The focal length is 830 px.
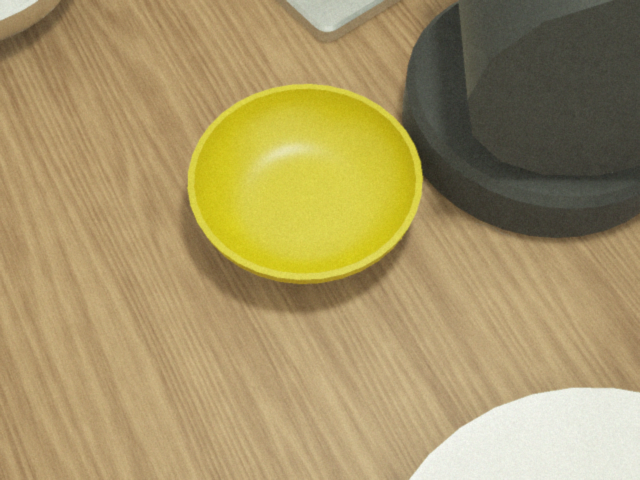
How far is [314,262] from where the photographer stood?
0.395 metres

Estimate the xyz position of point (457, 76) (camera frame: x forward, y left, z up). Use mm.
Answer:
(414, -68, 81)

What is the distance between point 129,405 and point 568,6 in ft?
0.796

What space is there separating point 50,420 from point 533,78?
24.8 centimetres

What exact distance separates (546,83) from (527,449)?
0.149 m

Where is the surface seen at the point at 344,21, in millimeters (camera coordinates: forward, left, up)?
(465, -14, 122)

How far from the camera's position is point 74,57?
1.530 ft

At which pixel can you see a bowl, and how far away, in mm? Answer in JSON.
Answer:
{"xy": [305, 183], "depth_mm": 420}

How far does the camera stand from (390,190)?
0.409m

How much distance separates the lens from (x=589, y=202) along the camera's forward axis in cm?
38.0

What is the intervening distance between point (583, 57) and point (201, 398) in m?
0.212

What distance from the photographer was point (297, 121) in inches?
16.82

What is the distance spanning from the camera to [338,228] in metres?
0.407

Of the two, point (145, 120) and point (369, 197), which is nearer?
point (369, 197)

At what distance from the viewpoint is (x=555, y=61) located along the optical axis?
0.314 meters

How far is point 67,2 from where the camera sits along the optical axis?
0.487 m

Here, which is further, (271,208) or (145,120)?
(145,120)

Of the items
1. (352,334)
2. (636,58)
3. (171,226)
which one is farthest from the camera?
(171,226)
